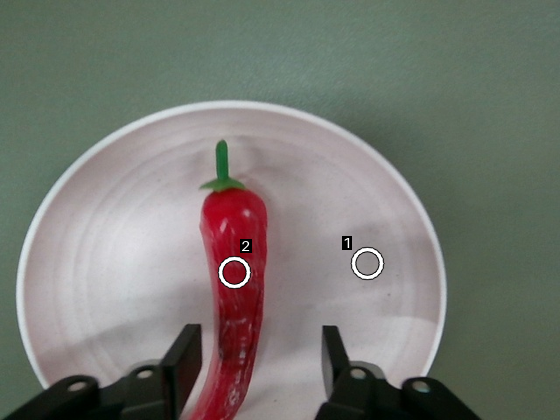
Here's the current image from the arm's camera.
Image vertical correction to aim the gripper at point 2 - up
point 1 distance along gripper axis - 0.3 inches
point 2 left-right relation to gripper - left
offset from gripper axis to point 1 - right: 2.1 inches, then up: 1.4 inches
